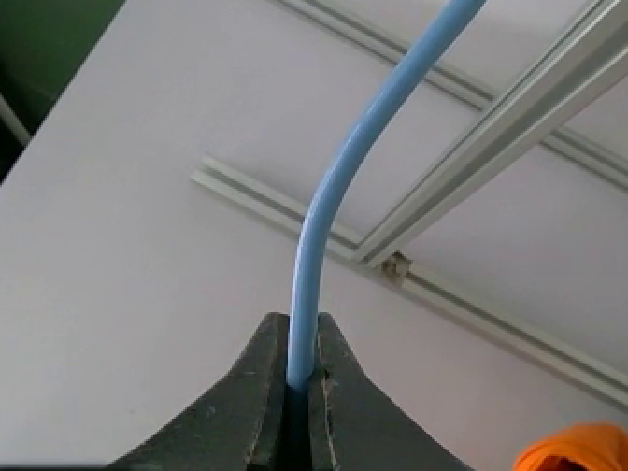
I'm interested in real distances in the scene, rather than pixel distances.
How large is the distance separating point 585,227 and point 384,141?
298 mm

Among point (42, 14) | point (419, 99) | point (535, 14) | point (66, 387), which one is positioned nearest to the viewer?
point (535, 14)

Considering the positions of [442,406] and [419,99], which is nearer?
[442,406]

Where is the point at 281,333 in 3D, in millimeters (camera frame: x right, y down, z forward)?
(-6, 17, 127)

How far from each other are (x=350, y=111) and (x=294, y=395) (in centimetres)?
88.3

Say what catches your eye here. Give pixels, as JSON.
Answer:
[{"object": "light-blue wire hanger", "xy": [399, 83]}]

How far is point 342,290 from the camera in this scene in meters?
0.913

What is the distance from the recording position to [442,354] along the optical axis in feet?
2.993

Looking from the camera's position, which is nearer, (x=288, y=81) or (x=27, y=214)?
(x=27, y=214)

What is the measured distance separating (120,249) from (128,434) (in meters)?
0.219

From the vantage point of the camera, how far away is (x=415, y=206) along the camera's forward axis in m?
0.623

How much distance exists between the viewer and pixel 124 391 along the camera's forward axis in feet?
2.838

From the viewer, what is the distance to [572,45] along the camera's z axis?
32.4 centimetres

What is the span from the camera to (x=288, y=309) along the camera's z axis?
2.974 feet

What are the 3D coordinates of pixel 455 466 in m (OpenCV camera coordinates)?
(0.015, 0.024, 0.077)

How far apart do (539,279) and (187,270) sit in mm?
453

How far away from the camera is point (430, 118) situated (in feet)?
3.222

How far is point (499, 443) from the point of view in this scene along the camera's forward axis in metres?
0.901
